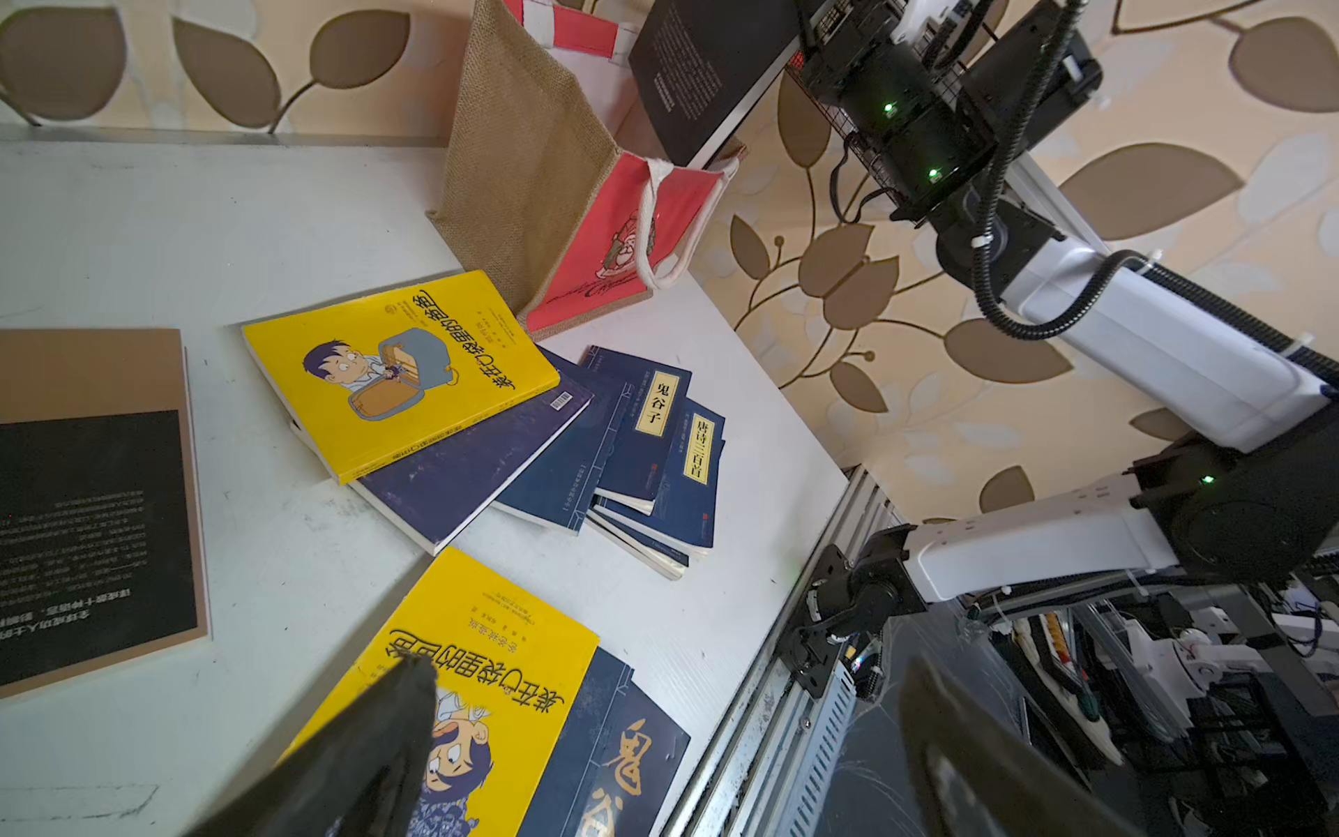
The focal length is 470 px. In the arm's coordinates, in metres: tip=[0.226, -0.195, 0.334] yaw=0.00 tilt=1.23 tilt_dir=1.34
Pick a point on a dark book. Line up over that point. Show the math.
Dark book: pixel (551, 492)
Where the gripper would land: (402, 784)
Gap right in the image ~ 0.054 m
Gap up in the image ~ 0.202 m
Image right, in the arm's axes = (cos(yaw), sin(yaw)) = (cos(0.00), sin(0.00)) = (1.000, 0.000)
Image up, in the arm's axes = (-sin(yaw), cos(yaw)) = (0.000, 1.000)
Move = gap right * image right + gap up * image up = 0.054 * (1.000, 0.000) + 0.202 * (0.000, 1.000) = (0.054, 0.202) m
Goal = tip + move = (0.226, -0.195) + (0.054, 0.202) = (0.280, 0.007) m
Length of the move = sqrt(0.054**2 + 0.202**2) = 0.209 m
Lined up before the move (within 0.02 m)? 0.209 >= 0.02, so no
